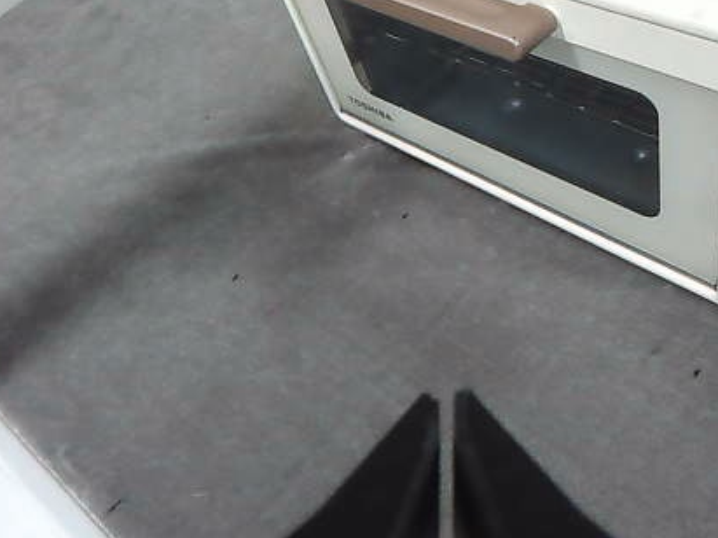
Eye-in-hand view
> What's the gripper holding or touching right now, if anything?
Nothing
> So how far away from us is the oven at (603, 41) in this picture (centimetres)? Return JSON.
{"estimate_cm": 31.6}
> Let me know the depth of pixel (524, 486). I need it in centimetres. Return JSON.
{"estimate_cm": 9.0}
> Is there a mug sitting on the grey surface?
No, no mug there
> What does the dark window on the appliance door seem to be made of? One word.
Glass
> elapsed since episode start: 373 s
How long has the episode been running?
373 s
